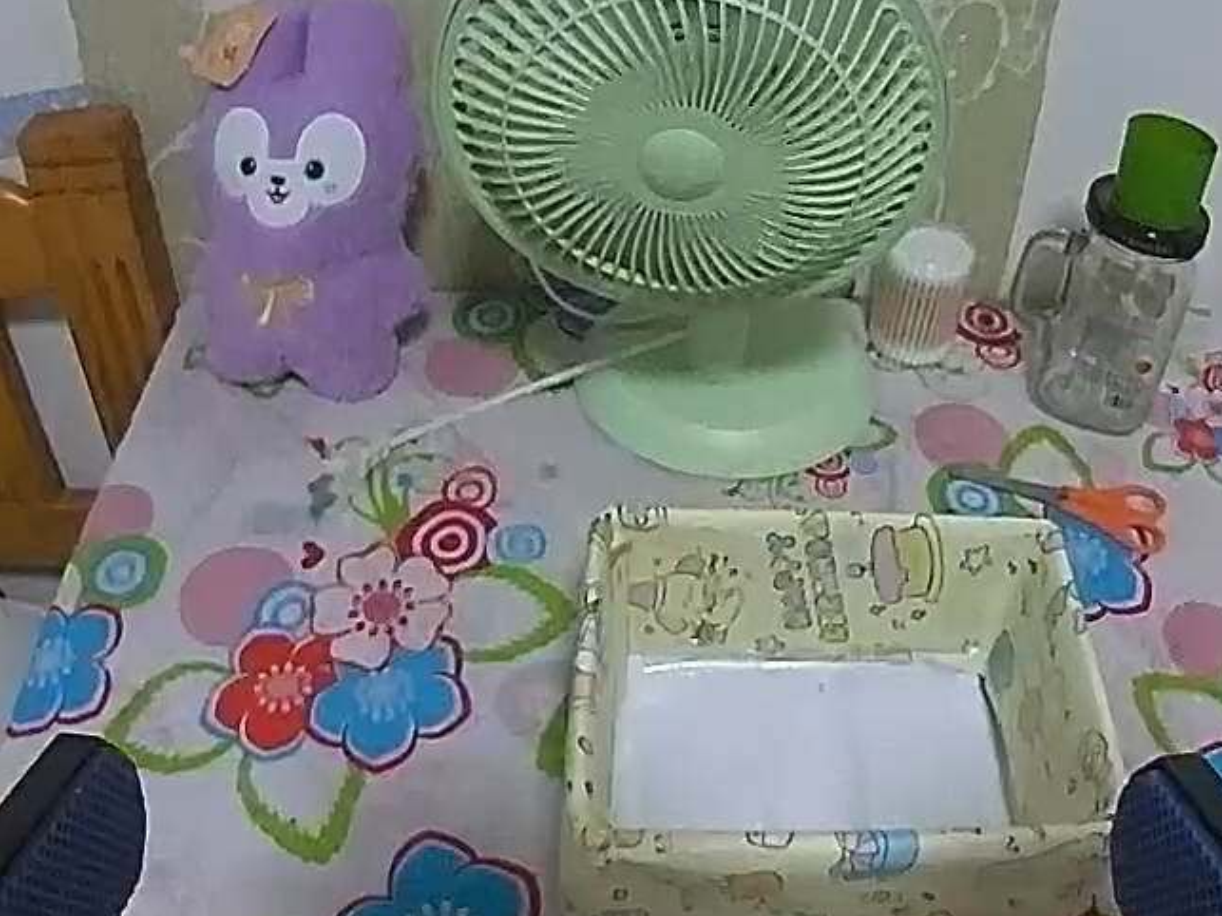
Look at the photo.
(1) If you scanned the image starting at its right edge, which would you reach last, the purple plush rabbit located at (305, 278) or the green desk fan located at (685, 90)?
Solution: The purple plush rabbit
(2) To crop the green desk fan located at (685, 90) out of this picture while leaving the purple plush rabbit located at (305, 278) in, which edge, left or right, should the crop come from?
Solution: Right
